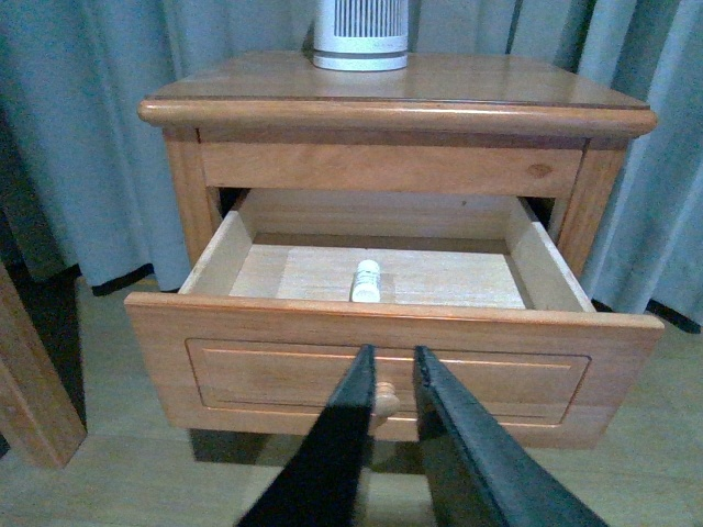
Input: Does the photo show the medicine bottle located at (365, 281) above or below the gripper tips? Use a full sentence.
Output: The medicine bottle located at (365, 281) appears above the gripper tips in the photo.
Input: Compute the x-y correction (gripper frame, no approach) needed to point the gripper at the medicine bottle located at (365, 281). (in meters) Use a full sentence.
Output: To center the medicine bottle located at (365, 281) on the tool axis, the gripper moves 0.005 m to the right and 0.151 m down.
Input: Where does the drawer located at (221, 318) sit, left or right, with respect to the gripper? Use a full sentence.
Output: From the hand's current position, the drawer located at (221, 318) is to the left.
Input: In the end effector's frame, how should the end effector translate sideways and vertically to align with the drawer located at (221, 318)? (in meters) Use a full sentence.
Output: Aligning the claw with the drawer located at (221, 318) in the gripper frame takes 0.095 m to the left and 0.104 m down.
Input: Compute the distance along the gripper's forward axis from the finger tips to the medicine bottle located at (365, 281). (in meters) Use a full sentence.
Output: The remaining forward travel before the fingers are even with the medicine bottle located at (365, 281) is 0.282 m.
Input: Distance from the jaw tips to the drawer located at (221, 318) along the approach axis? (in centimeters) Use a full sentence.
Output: In the pointing direction, the distance still to close between the jaws and the drawer located at (221, 318) is 15.8 cm.
